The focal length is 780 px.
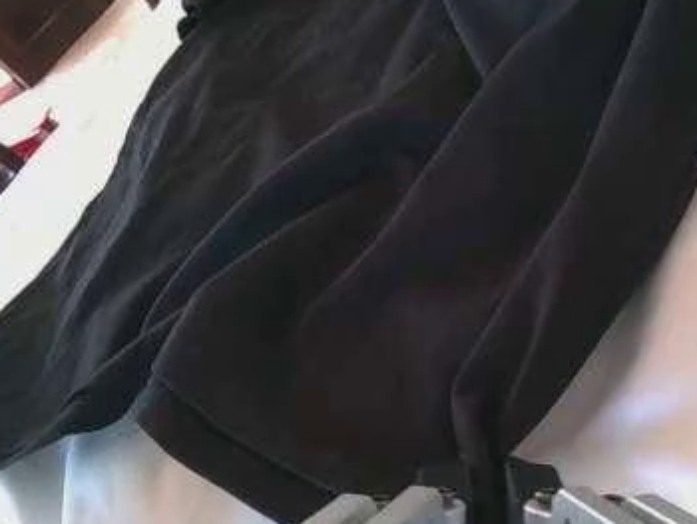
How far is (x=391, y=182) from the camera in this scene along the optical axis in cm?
34.6

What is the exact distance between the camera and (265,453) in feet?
0.89

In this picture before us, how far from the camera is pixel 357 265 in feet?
0.99

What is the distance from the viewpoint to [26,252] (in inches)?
24.08

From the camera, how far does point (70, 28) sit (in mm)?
5000

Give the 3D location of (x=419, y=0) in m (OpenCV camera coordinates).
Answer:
(0.041, -0.148, 0.447)

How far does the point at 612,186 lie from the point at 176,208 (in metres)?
0.28

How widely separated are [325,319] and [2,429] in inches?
8.24

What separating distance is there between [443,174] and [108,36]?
14.902ft

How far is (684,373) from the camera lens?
204 mm

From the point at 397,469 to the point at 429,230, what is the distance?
94mm

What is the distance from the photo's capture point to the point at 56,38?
16.223ft

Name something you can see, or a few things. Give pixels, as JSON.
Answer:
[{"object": "clothes", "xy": [419, 156]}]

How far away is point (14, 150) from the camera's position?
357.6cm

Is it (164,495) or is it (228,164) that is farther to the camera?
(228,164)

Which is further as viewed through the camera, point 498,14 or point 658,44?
point 498,14

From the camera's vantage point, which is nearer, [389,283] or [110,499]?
[389,283]

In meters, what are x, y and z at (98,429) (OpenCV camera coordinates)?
(-0.108, 0.073, 0.351)
